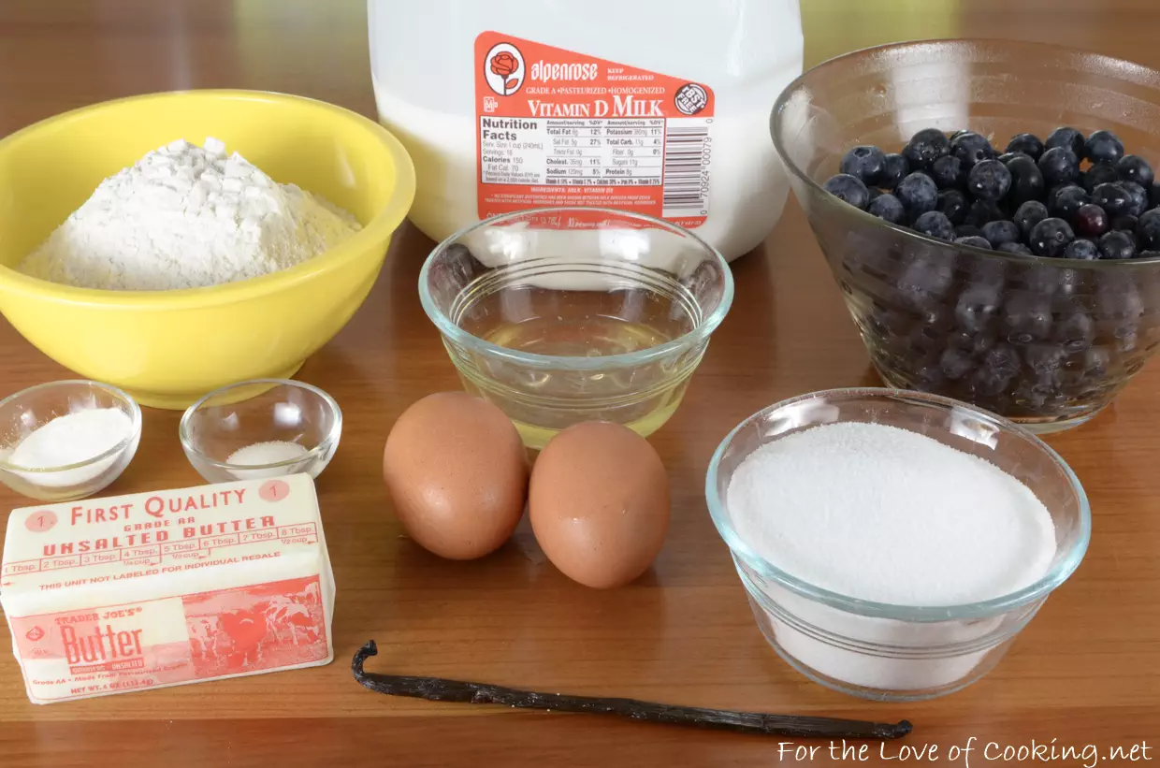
Prompt: Determine whether the clear glass bowl located at (890, 629) or the glass bowl of oil located at (576, 315) is closer to the camera.
Options: the clear glass bowl | the glass bowl of oil
Response: the clear glass bowl

Prompt: From the camera, how far is the glass bowl of sugar located at (893, 535)?
Options: 111.5 cm | 52.2 cm | 238.1 cm | 508.3 cm
Response: 52.2 cm

Prompt: I'd like the distance from the camera to the brown egg located at (456, 474).
Options: 53.8 cm | 31.4 cm
Response: 53.8 cm

Prompt: How much distance separates the camera from the point at (954, 581)?
Options: 50.6 cm | 111.1 cm
Response: 50.6 cm

Prompt: Depth reading at the vanilla bean pod?
Options: 14.1 cm | 26.8 cm | 7.4 cm | 51.1 cm
Response: 51.1 cm

Prompt: farther from camera: the point at (601, 645) or the point at (7, 109)?
Options: the point at (7, 109) | the point at (601, 645)
Response: the point at (7, 109)

Prompt: Camera-wise, the mound of flour in bowl located at (187, 224) or the point at (191, 526), which is closer?
Options: the mound of flour in bowl located at (187, 224) | the point at (191, 526)
Response: the point at (191, 526)

Prompt: How far is the mound of flour in bowl located at (187, 224) located from the point at (601, 645)?
Options: 63.4 cm | 11.6 cm | 20.5 cm | 36.1 cm
Response: 20.5 cm

